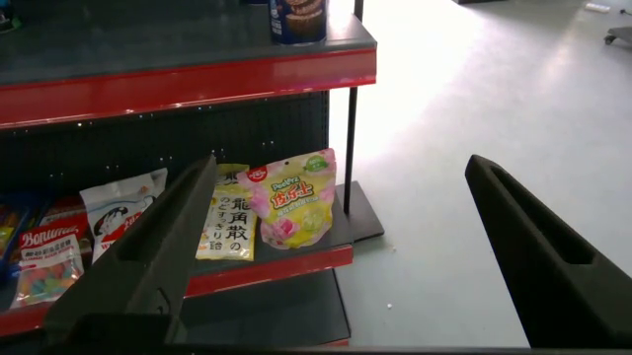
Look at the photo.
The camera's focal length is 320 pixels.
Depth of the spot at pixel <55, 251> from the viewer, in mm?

626 millimetres

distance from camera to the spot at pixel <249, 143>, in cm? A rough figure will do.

82 centimetres

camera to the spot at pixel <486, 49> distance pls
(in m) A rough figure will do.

2.55 metres

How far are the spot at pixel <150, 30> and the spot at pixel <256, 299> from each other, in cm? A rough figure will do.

81 centimetres

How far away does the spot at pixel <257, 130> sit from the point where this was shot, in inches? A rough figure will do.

32 inches

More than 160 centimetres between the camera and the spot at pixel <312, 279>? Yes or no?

no

